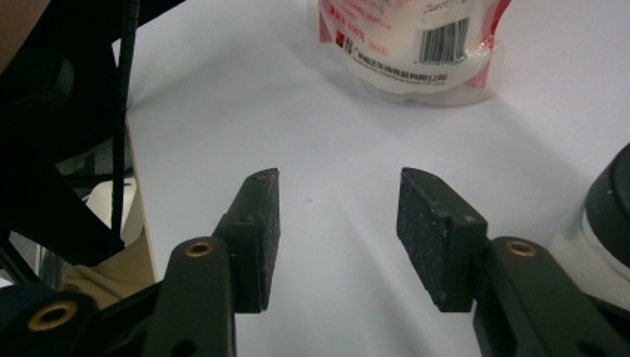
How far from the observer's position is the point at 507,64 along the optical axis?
201 mm

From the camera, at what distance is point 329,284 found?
0.162 metres

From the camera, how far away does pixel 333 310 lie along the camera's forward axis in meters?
0.155

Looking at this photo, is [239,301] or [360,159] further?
[360,159]

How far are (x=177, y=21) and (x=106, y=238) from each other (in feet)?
0.939

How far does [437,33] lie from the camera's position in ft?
0.502

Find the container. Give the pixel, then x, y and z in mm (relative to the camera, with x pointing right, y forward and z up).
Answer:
[609,216], at (67, 72, -9)

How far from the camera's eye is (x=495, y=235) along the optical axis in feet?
0.494

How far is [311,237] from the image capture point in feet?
0.583

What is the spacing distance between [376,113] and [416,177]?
0.122m

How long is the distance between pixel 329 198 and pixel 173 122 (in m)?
0.161

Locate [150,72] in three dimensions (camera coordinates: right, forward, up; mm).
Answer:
(-164, 322, 106)

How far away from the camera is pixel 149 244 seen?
0.210 meters

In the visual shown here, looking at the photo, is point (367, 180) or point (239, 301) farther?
point (367, 180)

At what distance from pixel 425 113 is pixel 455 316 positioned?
0.382 ft

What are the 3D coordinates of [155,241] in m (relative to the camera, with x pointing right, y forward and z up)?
(-0.104, 0.209, -0.041)

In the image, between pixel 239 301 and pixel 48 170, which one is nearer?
pixel 239 301

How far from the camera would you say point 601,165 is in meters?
0.153
